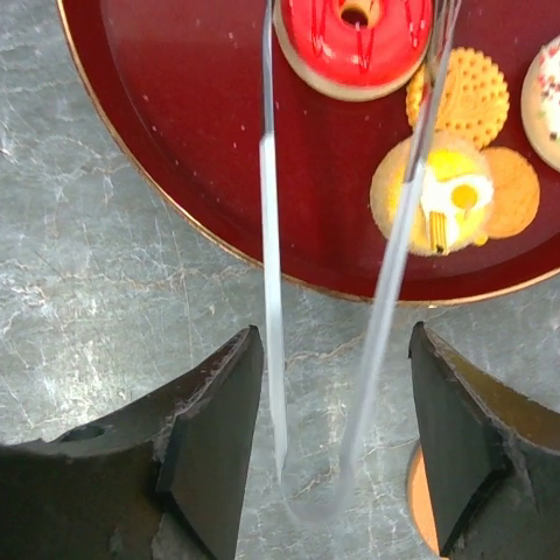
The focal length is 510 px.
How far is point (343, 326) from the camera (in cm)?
24.5
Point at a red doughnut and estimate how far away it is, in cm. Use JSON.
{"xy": [352, 41], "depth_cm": 20.1}
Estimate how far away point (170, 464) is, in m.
0.071
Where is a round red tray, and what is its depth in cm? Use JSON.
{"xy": [167, 53], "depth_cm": 22.5}
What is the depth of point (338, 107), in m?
0.236
